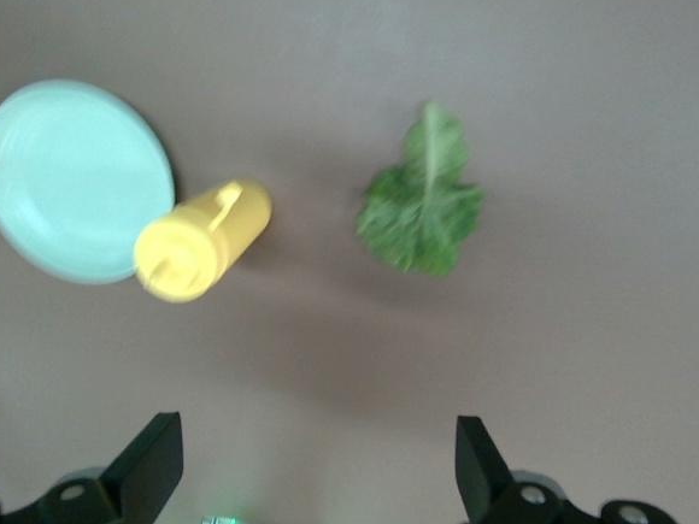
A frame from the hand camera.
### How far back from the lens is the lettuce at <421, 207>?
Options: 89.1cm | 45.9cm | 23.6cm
45.9cm

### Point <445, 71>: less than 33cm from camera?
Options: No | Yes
No

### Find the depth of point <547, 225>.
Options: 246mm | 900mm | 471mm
471mm

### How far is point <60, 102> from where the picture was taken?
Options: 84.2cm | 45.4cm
45.4cm

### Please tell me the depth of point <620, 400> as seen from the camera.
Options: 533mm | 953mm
533mm

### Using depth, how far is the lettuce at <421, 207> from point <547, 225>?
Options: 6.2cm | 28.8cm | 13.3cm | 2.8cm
13.3cm

